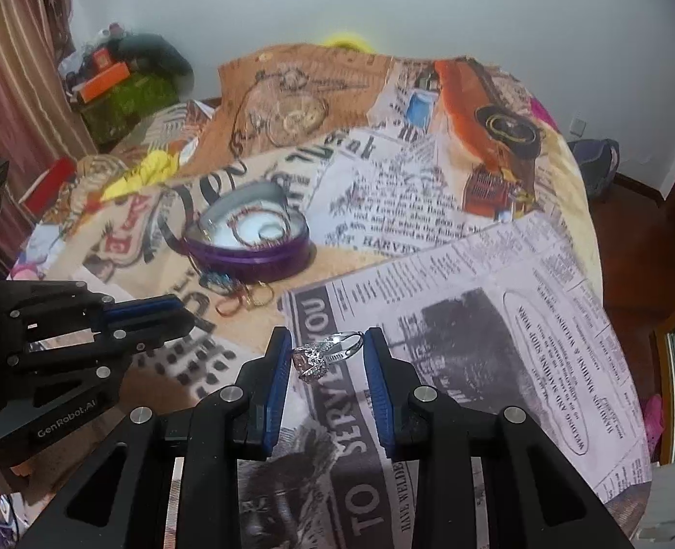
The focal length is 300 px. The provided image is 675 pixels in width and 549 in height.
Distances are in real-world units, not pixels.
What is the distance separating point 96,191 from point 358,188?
83.2 cm

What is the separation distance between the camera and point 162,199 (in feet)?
1.007

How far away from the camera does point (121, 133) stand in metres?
1.153

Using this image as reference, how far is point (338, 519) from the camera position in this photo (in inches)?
4.14

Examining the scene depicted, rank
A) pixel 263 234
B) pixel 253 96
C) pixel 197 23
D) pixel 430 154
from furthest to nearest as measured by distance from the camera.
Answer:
pixel 197 23, pixel 253 96, pixel 430 154, pixel 263 234

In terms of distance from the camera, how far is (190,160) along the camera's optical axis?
0.563 metres

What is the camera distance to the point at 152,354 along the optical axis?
177 mm

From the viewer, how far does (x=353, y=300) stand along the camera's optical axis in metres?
0.211

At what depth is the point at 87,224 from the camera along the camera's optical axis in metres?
0.314

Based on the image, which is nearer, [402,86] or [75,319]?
[75,319]

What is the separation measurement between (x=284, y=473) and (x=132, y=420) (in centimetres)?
9.0

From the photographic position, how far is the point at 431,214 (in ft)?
0.854

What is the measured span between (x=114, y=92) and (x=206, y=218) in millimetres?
1458

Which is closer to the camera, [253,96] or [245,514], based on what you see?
[245,514]

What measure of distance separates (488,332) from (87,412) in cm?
22.5

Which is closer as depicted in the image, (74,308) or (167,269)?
(74,308)

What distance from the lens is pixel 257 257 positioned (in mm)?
212

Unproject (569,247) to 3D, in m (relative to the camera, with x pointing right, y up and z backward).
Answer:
(0.217, 0.022, -0.219)

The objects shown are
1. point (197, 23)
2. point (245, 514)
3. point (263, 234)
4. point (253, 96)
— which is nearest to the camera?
point (245, 514)

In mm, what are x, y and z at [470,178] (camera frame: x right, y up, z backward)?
(146, 103, -293)

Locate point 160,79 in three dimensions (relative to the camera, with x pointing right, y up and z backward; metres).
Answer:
(-0.969, 1.074, -1.182)

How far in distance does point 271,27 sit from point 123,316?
149.2cm

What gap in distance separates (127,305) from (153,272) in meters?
0.138
